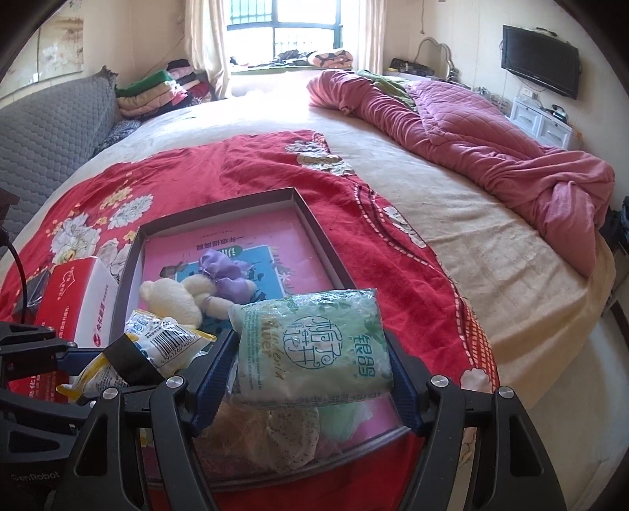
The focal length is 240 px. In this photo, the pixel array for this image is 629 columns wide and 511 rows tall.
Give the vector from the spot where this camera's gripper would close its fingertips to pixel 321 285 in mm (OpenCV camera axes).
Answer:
(10, -20, 113)

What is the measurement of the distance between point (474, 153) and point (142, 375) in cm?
64.0

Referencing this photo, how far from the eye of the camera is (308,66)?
2100 mm

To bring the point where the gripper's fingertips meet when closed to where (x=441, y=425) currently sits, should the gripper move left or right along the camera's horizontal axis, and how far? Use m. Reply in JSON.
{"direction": "right", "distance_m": 0.037}

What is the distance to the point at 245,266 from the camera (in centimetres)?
24.3

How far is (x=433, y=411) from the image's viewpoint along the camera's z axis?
6.3 centimetres

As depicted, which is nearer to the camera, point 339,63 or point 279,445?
point 279,445

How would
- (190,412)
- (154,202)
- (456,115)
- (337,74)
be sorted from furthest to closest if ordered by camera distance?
(337,74) → (456,115) → (154,202) → (190,412)

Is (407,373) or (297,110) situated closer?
(407,373)

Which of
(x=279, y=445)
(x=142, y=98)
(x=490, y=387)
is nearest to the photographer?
(x=279, y=445)

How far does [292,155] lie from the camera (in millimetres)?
457

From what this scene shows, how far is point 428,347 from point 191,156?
2.068 feet

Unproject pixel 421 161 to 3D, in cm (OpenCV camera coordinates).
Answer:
(27.0, -26.0, 50.3)

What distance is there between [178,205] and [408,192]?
0.396 metres

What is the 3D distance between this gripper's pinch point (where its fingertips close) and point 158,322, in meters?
0.100

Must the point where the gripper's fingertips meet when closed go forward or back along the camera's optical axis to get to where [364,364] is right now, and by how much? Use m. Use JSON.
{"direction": "back", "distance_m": 0.036}

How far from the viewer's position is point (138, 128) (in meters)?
1.053

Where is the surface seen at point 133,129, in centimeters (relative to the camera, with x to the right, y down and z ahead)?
(-112.6, -89.2, 104.8)

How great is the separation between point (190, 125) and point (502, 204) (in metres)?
1.150

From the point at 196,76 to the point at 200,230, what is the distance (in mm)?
2541

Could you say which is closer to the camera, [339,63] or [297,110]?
[297,110]

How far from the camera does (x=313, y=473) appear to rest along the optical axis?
0.350ft

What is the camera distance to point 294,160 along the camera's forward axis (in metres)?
0.456

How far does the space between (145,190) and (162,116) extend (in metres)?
1.335

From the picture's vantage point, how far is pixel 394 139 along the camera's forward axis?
60.4cm

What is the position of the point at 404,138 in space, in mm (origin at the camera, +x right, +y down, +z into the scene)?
(258, -354, 557)

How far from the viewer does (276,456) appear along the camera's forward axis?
0.105 meters
